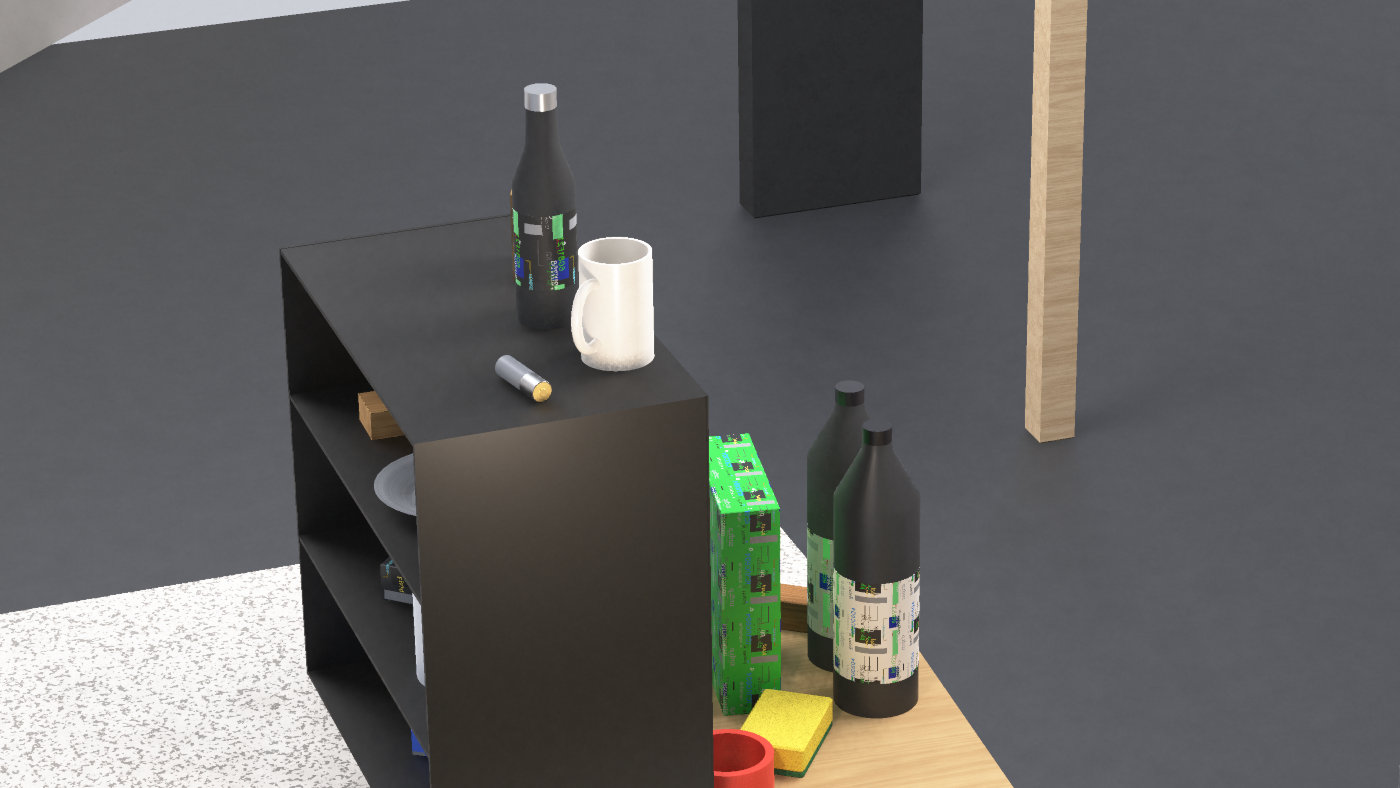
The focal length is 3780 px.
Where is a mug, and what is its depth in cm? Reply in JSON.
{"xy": [614, 304], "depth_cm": 346.3}
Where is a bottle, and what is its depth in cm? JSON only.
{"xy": [876, 581], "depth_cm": 380.8}
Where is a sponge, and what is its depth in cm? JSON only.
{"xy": [791, 728], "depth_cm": 379.2}
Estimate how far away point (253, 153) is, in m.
7.497
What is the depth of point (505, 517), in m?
3.414
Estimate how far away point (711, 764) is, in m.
3.600
